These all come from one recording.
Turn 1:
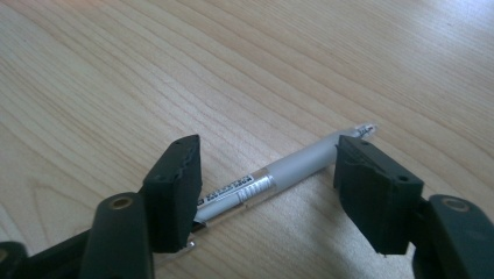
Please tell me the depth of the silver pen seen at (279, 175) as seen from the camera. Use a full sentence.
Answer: The distance between the camera and the silver pen seen at (279, 175) comes out to 4.0 in.
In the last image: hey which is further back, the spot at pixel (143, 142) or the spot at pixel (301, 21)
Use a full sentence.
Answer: Comparing the spot at pixel (301, 21) and the spot at pixel (143, 142), the more distant object is the spot at pixel (301, 21).
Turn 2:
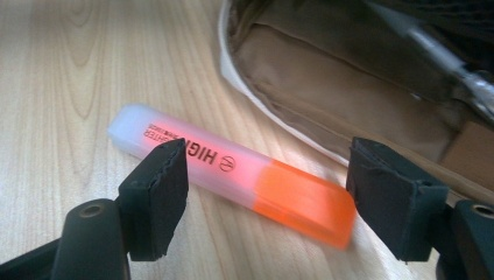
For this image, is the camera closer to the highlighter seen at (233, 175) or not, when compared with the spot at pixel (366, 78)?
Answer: Yes
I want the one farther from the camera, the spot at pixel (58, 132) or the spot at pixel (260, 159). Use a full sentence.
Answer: Out of the spot at pixel (58, 132) and the spot at pixel (260, 159), the one further from the camera is the spot at pixel (58, 132).
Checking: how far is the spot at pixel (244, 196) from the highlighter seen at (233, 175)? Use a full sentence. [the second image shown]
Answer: The 3D distance between the spot at pixel (244, 196) and the highlighter seen at (233, 175) comes to 0.4 in.
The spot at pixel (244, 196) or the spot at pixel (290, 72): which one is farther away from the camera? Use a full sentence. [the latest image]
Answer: Between the spot at pixel (244, 196) and the spot at pixel (290, 72), the object deeper in the scene is the spot at pixel (290, 72).
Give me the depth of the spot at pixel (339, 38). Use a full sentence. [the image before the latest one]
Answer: The range from the camera to the spot at pixel (339, 38) is 5.6 in.
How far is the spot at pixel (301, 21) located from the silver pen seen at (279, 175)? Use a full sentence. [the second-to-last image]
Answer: A straight line from the spot at pixel (301, 21) to the silver pen seen at (279, 175) would be 3.8 in long.
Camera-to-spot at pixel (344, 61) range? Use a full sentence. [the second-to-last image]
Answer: The distance between the lens and the spot at pixel (344, 61) is 5.3 in.
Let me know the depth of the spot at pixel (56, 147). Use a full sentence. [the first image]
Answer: In camera coordinates, the spot at pixel (56, 147) has a depth of 4.5 in.
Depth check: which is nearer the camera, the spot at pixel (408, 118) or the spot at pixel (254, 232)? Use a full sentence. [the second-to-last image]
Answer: Checking the spot at pixel (408, 118) against the spot at pixel (254, 232), the one with less depth is the spot at pixel (254, 232).
